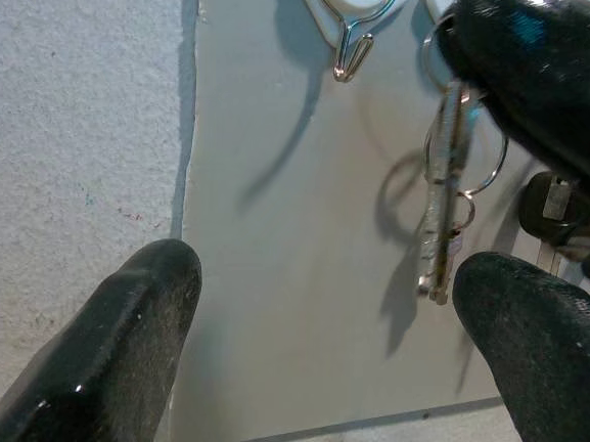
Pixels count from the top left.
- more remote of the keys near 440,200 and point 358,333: point 358,333
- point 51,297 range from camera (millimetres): 152
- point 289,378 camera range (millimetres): 195
